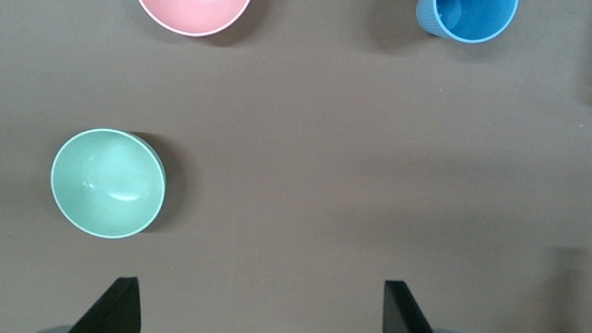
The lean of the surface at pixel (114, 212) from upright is 38 degrees.
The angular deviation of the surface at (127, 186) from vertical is 88 degrees.
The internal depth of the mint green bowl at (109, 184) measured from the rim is 0.046 m.
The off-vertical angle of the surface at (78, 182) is 31 degrees.
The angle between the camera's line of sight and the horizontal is 76 degrees.
